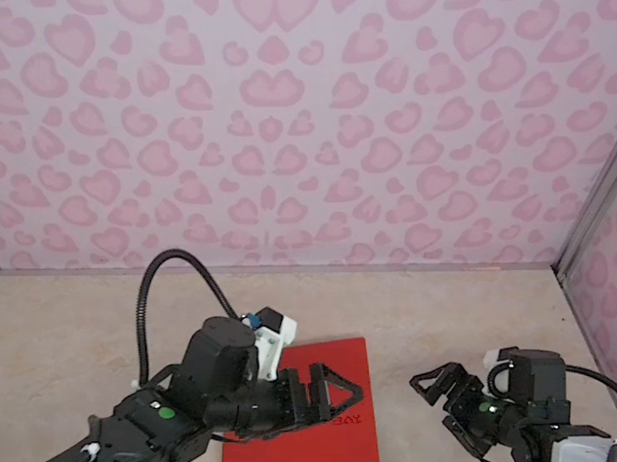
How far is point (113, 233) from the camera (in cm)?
120.1
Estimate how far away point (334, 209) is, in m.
1.160
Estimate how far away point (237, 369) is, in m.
0.624
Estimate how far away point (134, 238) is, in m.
1.211
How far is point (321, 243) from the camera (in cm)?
122.2
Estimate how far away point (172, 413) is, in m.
0.608
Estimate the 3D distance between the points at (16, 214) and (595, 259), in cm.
110.3
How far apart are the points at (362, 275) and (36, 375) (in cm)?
64.6
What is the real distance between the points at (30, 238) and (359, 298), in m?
0.652
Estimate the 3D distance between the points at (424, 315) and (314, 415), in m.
0.588
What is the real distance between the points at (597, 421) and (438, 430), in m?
0.263
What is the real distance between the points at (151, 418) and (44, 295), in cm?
69.4
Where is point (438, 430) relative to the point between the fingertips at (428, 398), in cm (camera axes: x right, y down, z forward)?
3.7, 6.0, 6.8
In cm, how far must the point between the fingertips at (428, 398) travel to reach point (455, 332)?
25.5
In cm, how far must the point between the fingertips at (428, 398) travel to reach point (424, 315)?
28.2
